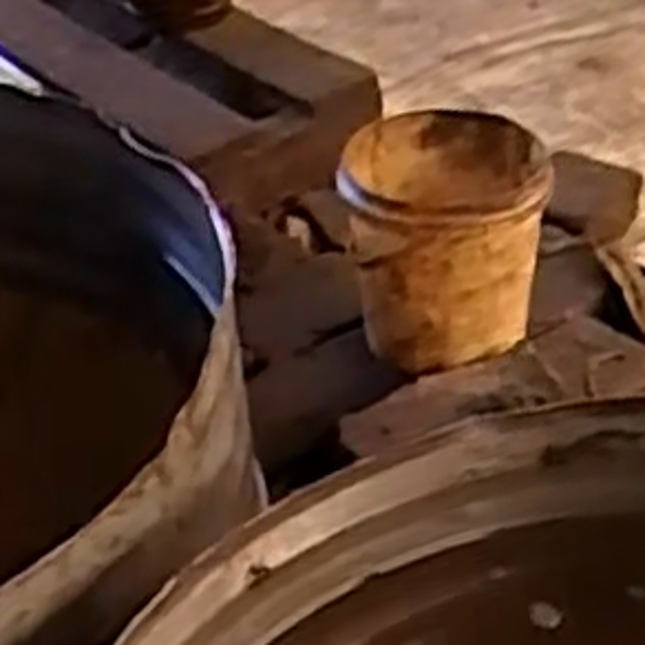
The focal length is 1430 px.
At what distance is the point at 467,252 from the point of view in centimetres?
99.0

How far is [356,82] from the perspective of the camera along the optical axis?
1.211 metres

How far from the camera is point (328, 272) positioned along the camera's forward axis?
1.187 metres

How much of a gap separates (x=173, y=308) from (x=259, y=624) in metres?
0.377

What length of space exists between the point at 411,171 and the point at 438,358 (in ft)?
0.458

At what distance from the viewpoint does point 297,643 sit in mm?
632

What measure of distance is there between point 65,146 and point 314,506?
1.269 ft

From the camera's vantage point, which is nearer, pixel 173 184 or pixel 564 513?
pixel 564 513

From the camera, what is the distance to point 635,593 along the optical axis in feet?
2.066

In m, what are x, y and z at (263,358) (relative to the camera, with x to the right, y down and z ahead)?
(-0.045, 0.029, 1.116)

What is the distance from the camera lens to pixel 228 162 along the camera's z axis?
122.6 cm

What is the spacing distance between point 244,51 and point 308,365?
0.405m

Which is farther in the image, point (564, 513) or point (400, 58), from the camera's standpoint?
point (400, 58)

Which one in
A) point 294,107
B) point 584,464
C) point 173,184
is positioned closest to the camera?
point 584,464

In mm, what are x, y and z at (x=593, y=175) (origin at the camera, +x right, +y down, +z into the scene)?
(232, -125, 1229)

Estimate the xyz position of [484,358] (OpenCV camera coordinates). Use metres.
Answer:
(0.120, 0.027, 1.051)

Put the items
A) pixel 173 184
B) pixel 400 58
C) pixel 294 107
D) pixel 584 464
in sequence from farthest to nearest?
pixel 400 58 > pixel 294 107 > pixel 173 184 > pixel 584 464

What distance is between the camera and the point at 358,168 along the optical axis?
1.042 metres

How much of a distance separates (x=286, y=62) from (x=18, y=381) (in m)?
0.476

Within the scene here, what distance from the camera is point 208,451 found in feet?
2.197

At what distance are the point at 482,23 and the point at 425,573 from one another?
0.886 metres

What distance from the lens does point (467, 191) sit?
1.046m
